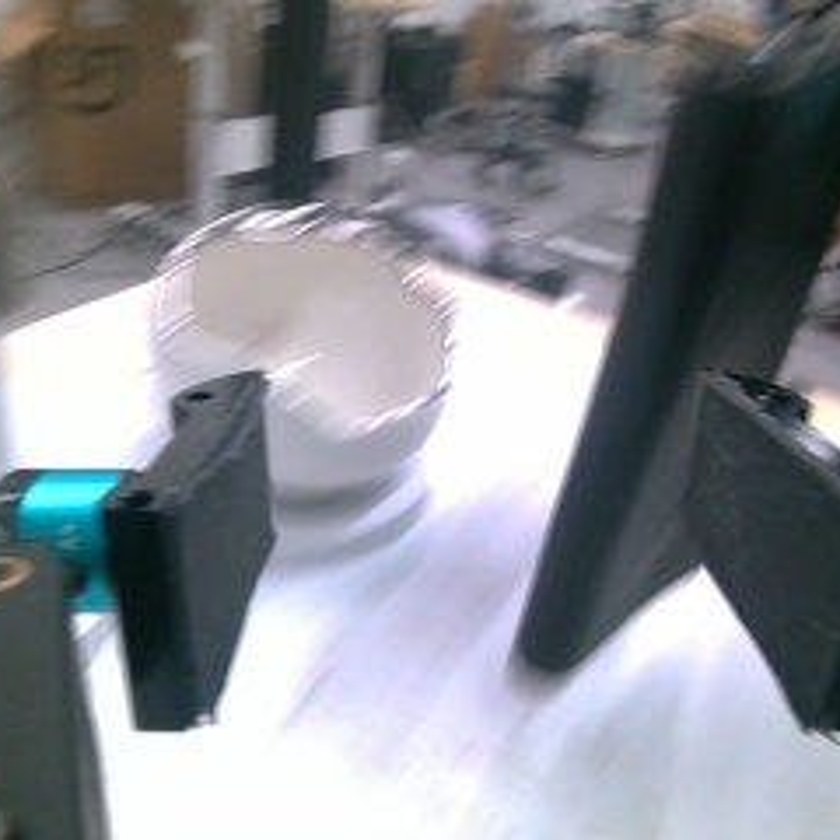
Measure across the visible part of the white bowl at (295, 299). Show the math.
Actual size ≈ 12.7 cm
Opposite edges: (203, 232), (422, 444)
Size in the image = √((422 − 203)² + (444 − 232)²) = 305 px
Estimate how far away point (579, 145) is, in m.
3.903
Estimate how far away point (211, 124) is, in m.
2.117
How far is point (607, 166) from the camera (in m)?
3.840
